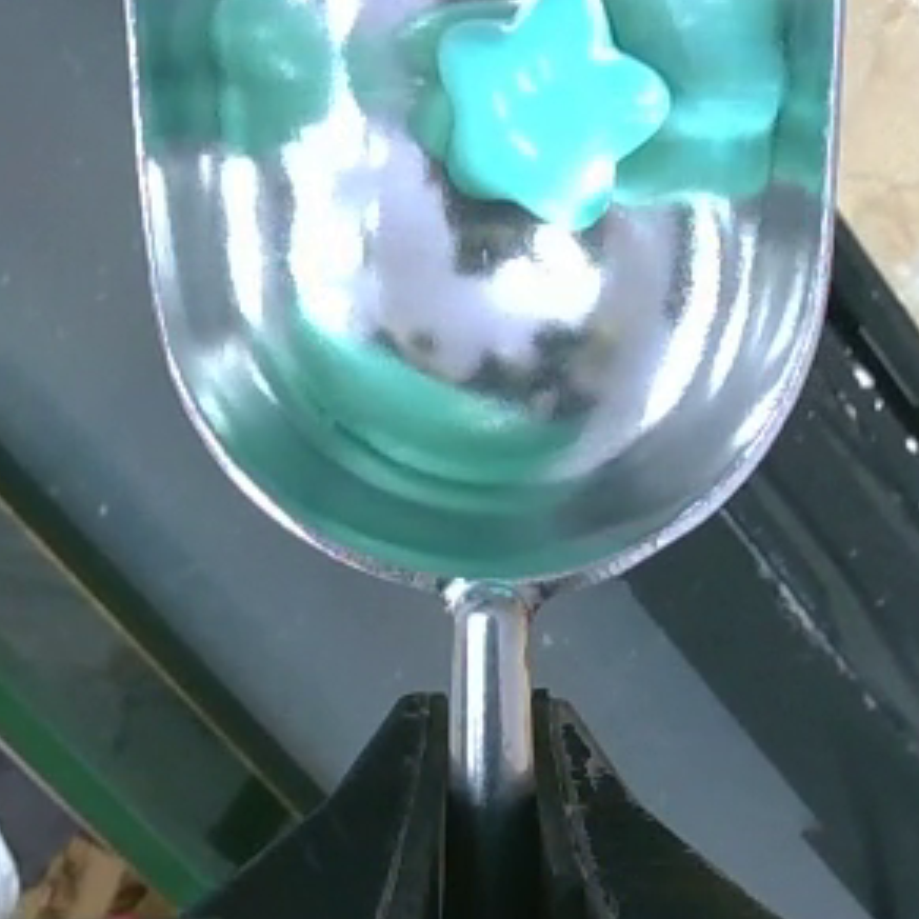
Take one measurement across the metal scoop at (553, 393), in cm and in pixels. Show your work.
Physical size: about 5.6 cm
Opposite edges: (181, 393), (794, 393)
Size in pixels = 794 - 181 = 613 px
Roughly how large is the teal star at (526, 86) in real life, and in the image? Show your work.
Physical size: about 2.0 cm
Opposite edges: (478, 20), (609, 201)
Size in pixels = sqrt((609 - 478)^2 + (201 - 20)^2) = 223 px
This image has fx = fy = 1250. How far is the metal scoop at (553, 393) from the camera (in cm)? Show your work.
Distance = focal length * physical size / size in pixels = 1250 * 5.6 / 613 = 11.4 cm
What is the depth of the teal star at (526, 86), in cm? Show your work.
Distance = focal length * physical size / size in pixels = 1250 * 2.0 / 223 = 11.2 cm
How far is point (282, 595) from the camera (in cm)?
49.9
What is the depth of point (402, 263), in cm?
11.3
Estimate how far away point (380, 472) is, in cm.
11.6
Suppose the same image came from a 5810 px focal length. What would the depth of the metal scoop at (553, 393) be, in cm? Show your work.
Distance = focal length * physical size / size in pixels = 5810 * 5.6 / 613 = 53.1 cm
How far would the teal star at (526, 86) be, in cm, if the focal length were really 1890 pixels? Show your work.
Distance = focal length * physical size / size in pixels = 1890 * 2.0 / 223 = 17.0 cm
